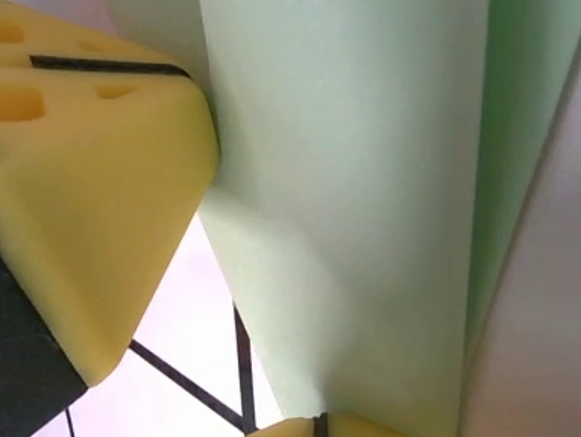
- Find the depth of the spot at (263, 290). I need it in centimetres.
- 9.6 centimetres
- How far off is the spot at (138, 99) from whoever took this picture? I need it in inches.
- 3.0 inches
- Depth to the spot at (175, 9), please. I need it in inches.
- 3.6 inches
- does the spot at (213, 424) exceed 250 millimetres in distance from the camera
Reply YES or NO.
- NO
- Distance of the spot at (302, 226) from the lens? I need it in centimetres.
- 8.4 centimetres
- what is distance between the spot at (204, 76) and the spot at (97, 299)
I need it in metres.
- 0.038 metres
